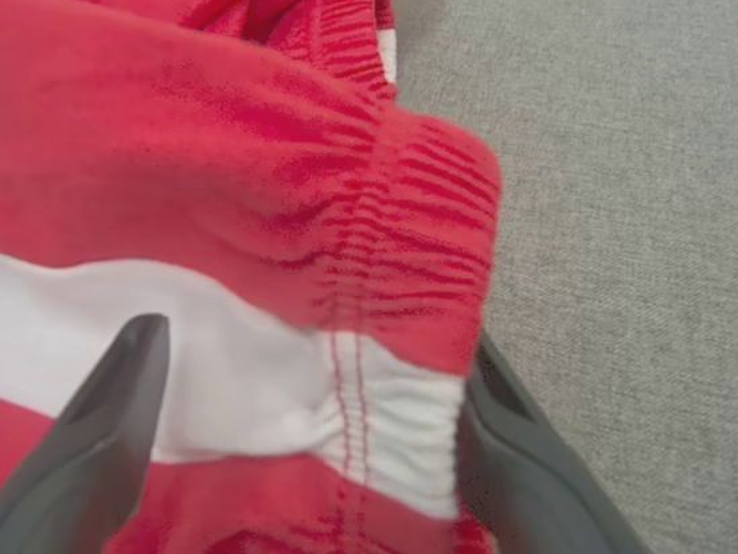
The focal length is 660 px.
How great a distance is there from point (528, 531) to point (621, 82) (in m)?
0.180

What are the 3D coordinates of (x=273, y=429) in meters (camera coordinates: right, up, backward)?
(-0.014, -0.023, -0.097)

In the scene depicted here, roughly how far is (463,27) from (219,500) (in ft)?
0.648

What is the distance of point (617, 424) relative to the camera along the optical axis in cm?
13.5

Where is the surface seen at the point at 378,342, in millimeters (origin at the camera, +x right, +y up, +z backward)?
(1, -9, -90)

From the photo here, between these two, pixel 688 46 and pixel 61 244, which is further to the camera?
pixel 688 46

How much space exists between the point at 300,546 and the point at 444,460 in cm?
2.6

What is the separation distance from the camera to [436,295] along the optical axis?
90mm

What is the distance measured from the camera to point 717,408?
0.137 metres

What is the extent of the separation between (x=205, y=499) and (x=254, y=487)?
0.011 meters

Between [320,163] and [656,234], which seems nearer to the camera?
[320,163]

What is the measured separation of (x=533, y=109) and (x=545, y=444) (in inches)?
5.74

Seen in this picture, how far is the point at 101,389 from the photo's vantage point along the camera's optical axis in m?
0.088

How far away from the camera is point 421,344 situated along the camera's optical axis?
0.291ft

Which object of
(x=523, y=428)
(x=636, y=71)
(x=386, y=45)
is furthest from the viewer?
(x=636, y=71)

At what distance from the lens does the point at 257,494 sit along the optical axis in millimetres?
97

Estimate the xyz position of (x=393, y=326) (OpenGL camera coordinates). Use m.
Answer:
(0.003, -0.007, -0.090)

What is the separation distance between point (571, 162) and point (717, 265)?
0.047 meters

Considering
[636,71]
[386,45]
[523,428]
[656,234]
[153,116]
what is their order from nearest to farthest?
[523,428]
[153,116]
[656,234]
[386,45]
[636,71]

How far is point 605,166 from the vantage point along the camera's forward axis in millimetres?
187

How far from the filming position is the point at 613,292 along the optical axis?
0.157 metres

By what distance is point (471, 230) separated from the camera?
93 mm
